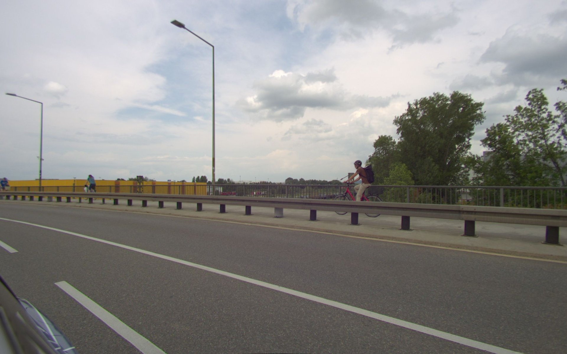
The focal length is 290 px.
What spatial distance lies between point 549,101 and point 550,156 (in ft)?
16.9

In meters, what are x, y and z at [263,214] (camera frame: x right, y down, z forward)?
(-0.55, 1.34, 10.54)

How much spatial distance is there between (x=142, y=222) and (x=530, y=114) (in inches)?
1394

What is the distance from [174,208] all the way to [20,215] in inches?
273

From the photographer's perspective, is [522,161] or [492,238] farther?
[522,161]

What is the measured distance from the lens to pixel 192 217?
35.6 feet

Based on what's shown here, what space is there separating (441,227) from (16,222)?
45.2 feet

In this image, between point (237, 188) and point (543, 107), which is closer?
point (237, 188)

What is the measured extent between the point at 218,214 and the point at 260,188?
3030mm

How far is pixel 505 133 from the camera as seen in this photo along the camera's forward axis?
29.7 metres

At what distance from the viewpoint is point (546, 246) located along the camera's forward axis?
5.32 m

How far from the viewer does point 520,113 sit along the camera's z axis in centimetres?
2906

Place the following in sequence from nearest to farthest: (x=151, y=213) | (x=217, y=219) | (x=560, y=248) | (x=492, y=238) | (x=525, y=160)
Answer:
(x=560, y=248) < (x=492, y=238) < (x=217, y=219) < (x=151, y=213) < (x=525, y=160)

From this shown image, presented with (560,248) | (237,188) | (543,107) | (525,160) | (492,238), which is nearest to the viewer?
(560,248)

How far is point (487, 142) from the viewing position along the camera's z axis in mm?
31966

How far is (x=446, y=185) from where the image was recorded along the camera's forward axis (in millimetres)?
8976

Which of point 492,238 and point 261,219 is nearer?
point 492,238

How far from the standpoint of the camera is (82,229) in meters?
8.93

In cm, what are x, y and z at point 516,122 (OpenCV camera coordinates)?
(2273, -502, 2828)

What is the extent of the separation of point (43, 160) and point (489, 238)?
1306 inches

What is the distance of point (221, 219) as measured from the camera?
10.0m

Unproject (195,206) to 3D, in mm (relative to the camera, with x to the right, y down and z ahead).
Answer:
(-4071, 1434, 14286)

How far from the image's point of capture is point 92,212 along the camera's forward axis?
1375 cm
